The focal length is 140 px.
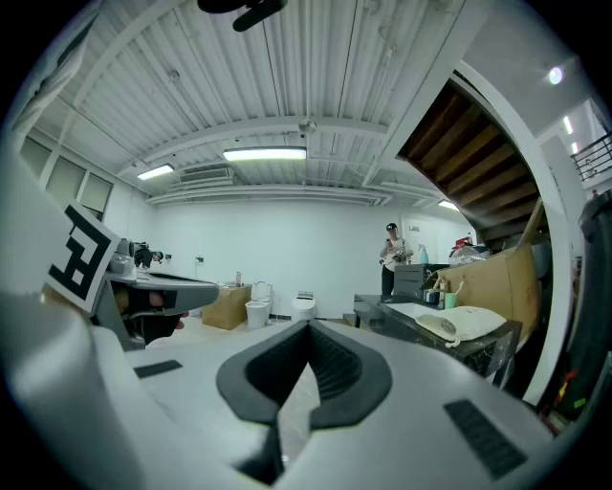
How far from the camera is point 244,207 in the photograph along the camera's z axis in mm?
2974

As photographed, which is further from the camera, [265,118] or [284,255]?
[284,255]

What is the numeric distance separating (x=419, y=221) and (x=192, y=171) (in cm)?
518.8

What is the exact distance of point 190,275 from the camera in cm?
274.9

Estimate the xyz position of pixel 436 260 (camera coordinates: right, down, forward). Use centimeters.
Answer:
(312.5, 29.7, 285.9)

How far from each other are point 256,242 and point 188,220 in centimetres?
199.1

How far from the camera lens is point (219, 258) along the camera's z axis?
280.7cm

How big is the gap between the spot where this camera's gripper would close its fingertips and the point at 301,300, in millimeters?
2478

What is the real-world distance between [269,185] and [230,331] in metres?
2.64

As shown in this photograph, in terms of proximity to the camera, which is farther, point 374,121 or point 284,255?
point 284,255

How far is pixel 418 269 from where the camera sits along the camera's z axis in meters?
1.16

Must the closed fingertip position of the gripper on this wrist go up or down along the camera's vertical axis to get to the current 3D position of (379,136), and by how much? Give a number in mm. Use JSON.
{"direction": "up", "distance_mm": 1481}

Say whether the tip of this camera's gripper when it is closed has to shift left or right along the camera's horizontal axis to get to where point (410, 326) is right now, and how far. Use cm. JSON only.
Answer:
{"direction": "right", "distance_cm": 39.2}

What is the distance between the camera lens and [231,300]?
2.01m

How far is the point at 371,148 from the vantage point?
1875mm

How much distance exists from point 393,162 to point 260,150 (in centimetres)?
190.3

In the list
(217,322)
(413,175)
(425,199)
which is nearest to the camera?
(217,322)

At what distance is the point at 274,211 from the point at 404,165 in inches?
99.30

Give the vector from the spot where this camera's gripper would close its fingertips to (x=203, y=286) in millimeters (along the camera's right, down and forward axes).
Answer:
(-116, -9, 36)

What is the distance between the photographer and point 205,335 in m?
1.56

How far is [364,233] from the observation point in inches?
115.12

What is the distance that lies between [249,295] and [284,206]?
6.357ft

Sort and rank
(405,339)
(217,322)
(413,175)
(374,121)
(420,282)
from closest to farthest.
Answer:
(405,339) → (420,282) → (374,121) → (217,322) → (413,175)

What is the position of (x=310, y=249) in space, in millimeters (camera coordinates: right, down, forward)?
(21, 14, 2854)

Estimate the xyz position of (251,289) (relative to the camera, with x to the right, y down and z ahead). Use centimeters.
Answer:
(-112.3, 78.9, 261.6)

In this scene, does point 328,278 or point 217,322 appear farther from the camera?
point 328,278

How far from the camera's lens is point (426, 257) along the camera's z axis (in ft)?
3.76
